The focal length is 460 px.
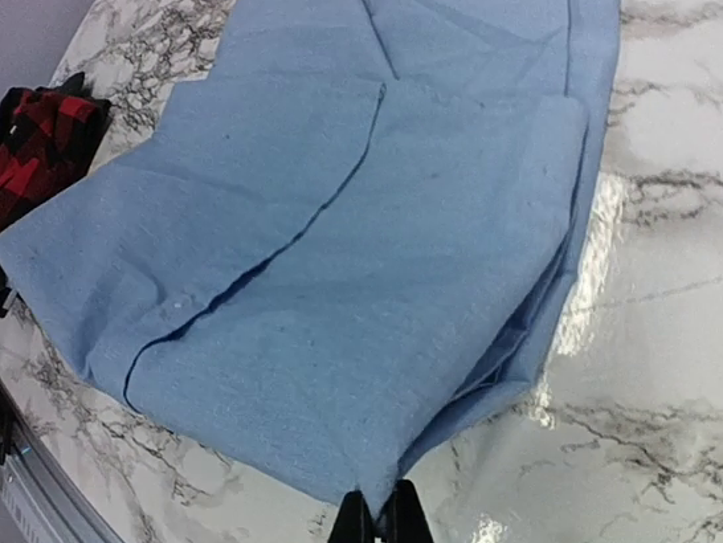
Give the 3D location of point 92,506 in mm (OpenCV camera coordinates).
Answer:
(-208, 181, 277)

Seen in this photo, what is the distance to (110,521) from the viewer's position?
0.869 feet

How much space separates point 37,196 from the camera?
332 millimetres

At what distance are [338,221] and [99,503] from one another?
279 mm

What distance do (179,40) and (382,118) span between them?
0.844ft

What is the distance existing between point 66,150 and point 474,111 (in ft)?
1.191

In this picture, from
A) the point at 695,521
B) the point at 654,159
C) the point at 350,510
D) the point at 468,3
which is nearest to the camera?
the point at 350,510

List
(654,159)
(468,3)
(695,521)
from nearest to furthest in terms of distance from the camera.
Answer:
1. (695,521)
2. (654,159)
3. (468,3)

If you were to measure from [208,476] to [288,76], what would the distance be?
0.236 metres

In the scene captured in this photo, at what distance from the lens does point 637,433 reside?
0.150m

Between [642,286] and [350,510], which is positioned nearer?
[350,510]

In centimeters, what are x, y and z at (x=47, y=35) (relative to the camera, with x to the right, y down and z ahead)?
(-48.1, -36.5, 51.9)

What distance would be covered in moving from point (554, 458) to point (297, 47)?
25.8 centimetres

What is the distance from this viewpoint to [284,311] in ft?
0.583

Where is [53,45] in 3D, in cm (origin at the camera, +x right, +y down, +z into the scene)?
(-47.5, -35.1, 53.5)

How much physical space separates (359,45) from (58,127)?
31.4 centimetres

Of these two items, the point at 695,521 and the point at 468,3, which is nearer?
the point at 695,521

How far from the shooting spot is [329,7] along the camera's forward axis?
0.248m

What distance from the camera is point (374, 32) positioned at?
0.231m

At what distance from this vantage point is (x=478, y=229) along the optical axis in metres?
0.169

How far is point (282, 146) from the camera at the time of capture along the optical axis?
0.237 m

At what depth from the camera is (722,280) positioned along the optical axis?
146 mm

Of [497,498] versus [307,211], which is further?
[307,211]
